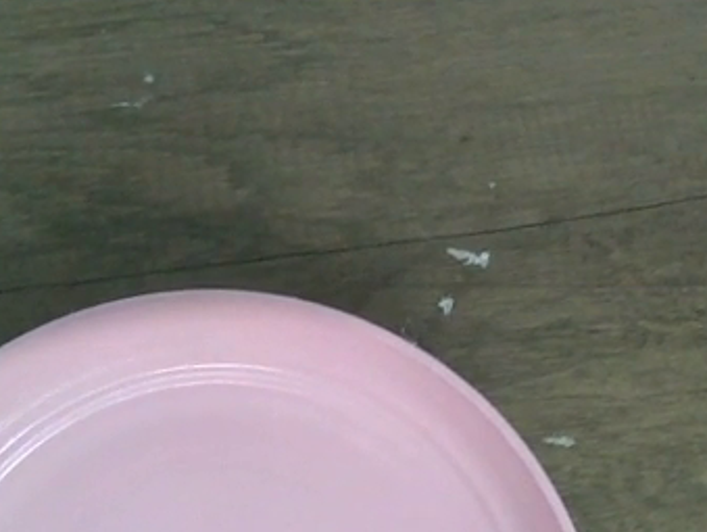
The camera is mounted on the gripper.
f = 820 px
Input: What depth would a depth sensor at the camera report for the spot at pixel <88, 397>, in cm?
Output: I'd estimate 21.6 cm.
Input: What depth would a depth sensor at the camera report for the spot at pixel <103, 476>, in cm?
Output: I'd estimate 21.8 cm.
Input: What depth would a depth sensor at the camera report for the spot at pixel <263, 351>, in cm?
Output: I'd estimate 21.9 cm.
